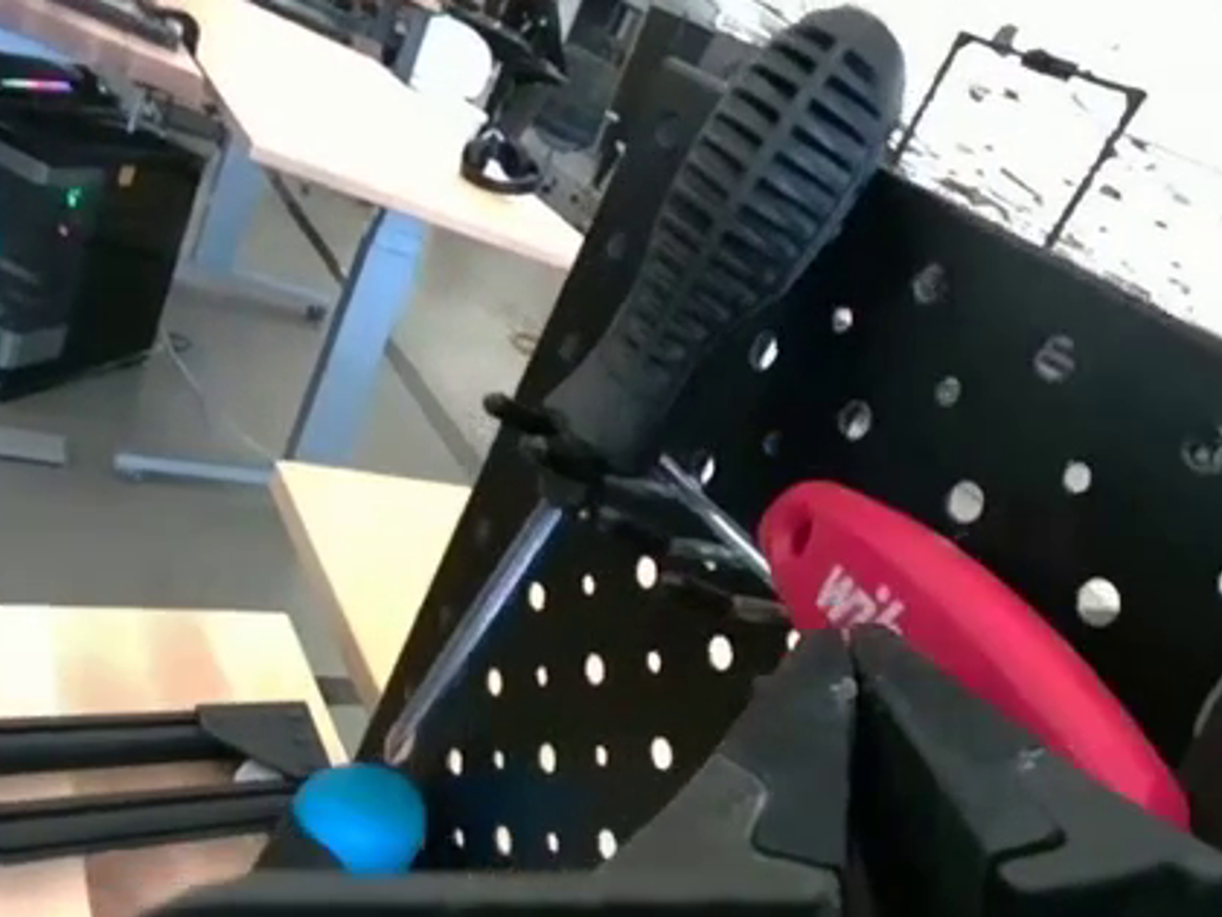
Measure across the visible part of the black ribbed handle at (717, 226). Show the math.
Real size ≈ 2.5 cm
Endpoints: (666, 194), (796, 277)
Size in the image = √((796 - 666)² + (277 - 194)²) = 154 px
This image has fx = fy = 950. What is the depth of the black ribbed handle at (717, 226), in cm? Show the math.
Distance from the camera = focal length · real size / size in the image = 950 · 2.5 / 154 = 15.4 cm
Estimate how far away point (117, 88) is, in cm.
210.5
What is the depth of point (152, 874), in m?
0.46
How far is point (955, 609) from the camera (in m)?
0.11
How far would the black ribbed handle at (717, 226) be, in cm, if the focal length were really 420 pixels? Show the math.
Distance from the camera = focal length · real size / size in the image = 420 · 2.5 / 154 = 6.8 cm
